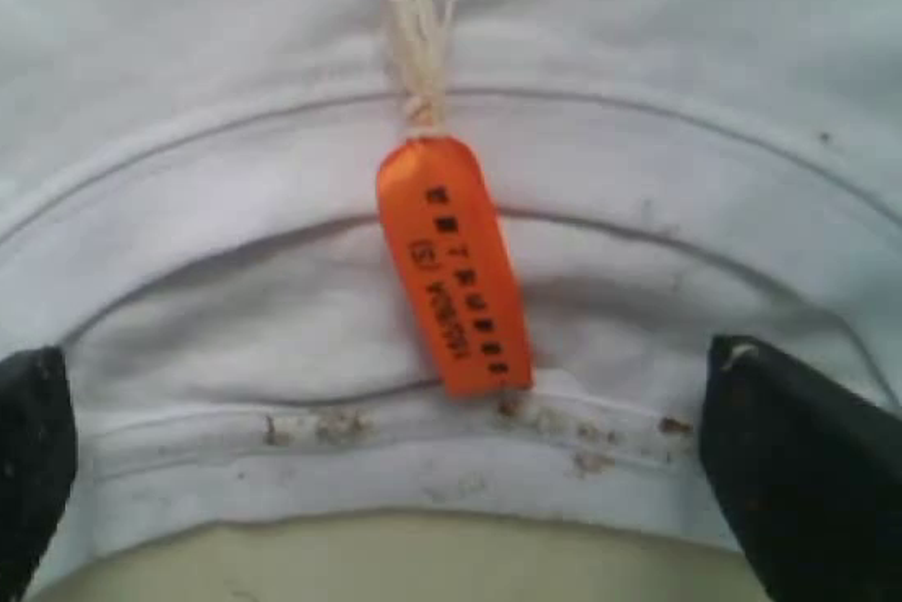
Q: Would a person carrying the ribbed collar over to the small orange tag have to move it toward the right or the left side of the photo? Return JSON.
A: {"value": "right"}
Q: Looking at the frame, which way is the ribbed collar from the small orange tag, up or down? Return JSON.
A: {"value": "down"}
